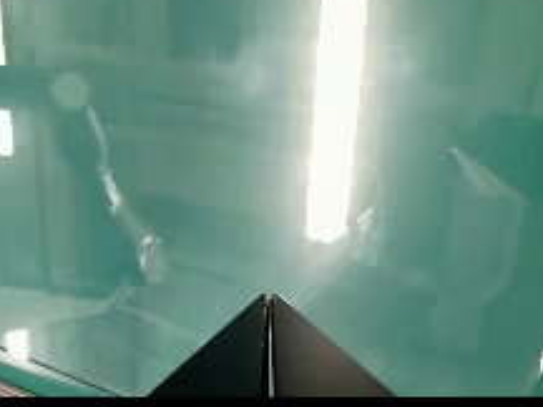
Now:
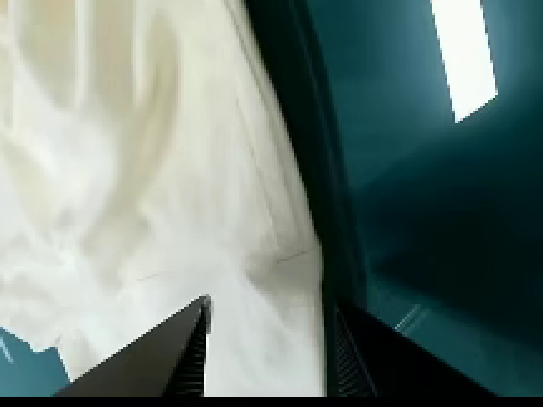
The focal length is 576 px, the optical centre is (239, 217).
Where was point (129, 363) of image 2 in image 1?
on the gripper
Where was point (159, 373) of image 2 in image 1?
on the gripper
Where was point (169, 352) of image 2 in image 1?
on the gripper
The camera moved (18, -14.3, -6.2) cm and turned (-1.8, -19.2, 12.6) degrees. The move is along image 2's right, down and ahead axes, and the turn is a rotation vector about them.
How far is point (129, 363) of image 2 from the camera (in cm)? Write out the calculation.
Same point in image 1: it moves with the camera, so can't triangulate
Depth by eye: about 12.2 cm
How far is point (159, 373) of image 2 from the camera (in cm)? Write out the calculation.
Same point in image 1: it moves with the camera, so can't triangulate
Depth by eye: about 12.1 cm
